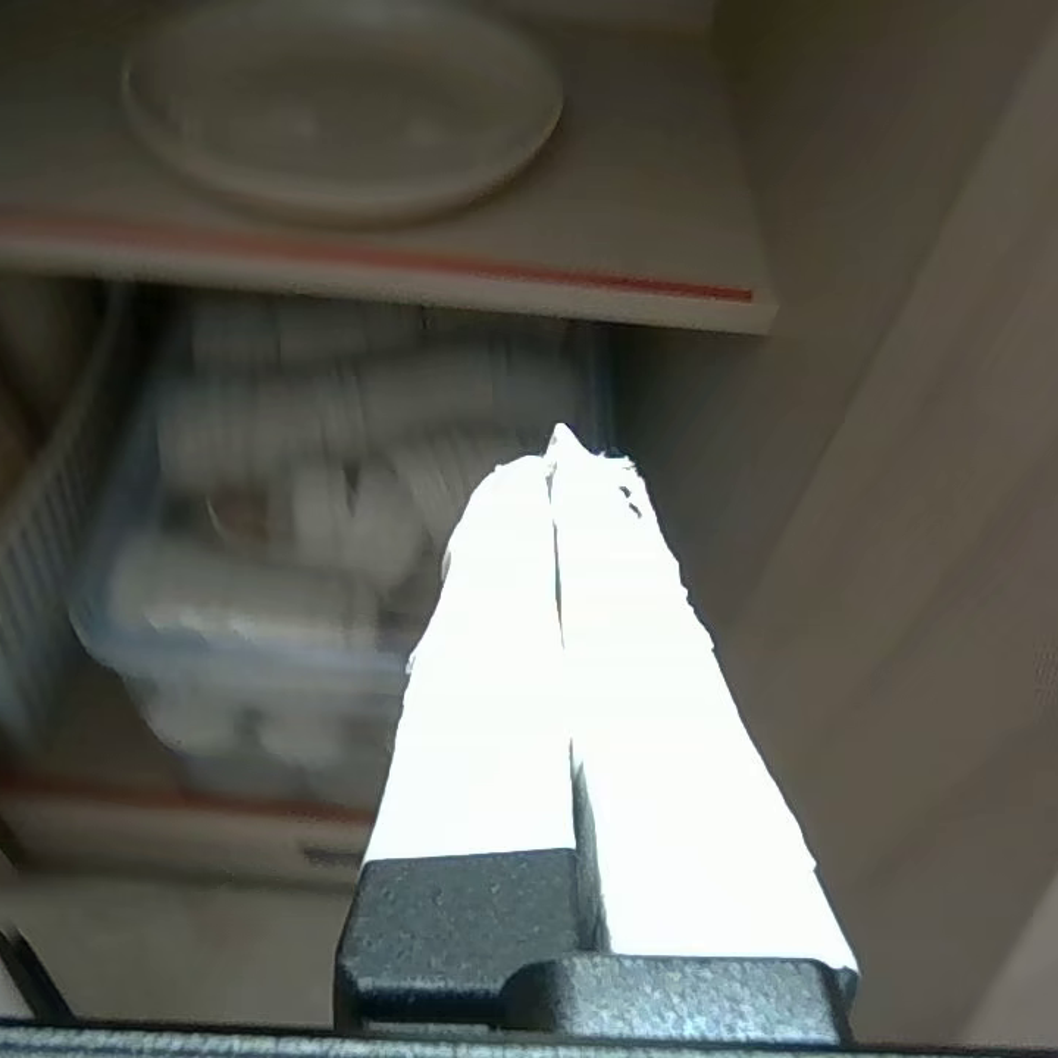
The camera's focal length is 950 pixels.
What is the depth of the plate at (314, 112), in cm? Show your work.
True size ≈ 19.5 cm
Edges: (131, 112), (562, 112)
Size in the image = 562 - 131 = 431 px
Depth = focal length × true size / size in the image = 950 × 19.5 / 431 = 43.0 cm
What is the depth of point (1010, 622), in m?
0.23
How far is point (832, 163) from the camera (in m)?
0.35
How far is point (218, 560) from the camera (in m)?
0.54
